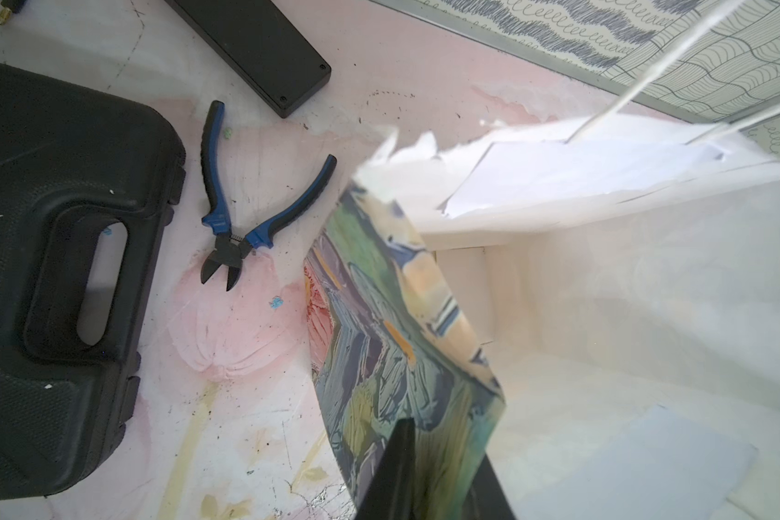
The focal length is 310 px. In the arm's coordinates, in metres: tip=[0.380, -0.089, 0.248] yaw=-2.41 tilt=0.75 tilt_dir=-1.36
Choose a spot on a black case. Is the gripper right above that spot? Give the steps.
Black case: at (69, 278)
Going straight down, the gripper lands at: (335, 355)
Gap right in the picture ~ -0.178 m
Gap up in the picture ~ 0.059 m
Picture right, in the arm's axes = (cos(yaw), sin(yaw)) = (cos(-2.41), sin(-2.41)) = (-0.744, -0.668)
Picture up, in the arm's axes = (-sin(yaw), cos(yaw)) = (0.668, -0.744)
Move = gap right * picture right + gap up * picture up = -0.178 * (-0.744, -0.668) + 0.059 * (0.668, -0.744) = (0.172, 0.075) m
New position = tip + move = (0.380, -0.089) + (0.172, 0.075) = (0.552, -0.014) m
Distance to move = sqrt(0.172**2 + 0.075**2) = 0.188 m
Lined up (within 0.02 m)? 0.188 >= 0.02, so no
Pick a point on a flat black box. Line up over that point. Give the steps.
Flat black box: at (256, 44)
Going straight down, the gripper lands at: (335, 355)
Gap right in the picture ~ -0.084 m
Gap up in the picture ~ 0.263 m
Picture right, in the arm's axes = (cos(yaw), sin(yaw)) = (cos(-2.41), sin(-2.41)) = (-0.744, -0.668)
Picture up, in the arm's axes = (-sin(yaw), cos(yaw)) = (0.668, -0.744)
Move = gap right * picture right + gap up * picture up = -0.084 * (-0.744, -0.668) + 0.263 * (0.668, -0.744) = (0.238, -0.140) m
New position = tip + move = (0.380, -0.089) + (0.238, -0.140) = (0.618, -0.229) m
Distance to move = sqrt(0.238**2 + (-0.140)**2) = 0.276 m
Already lined up (within 0.02 m)? 0.276 >= 0.02, so no
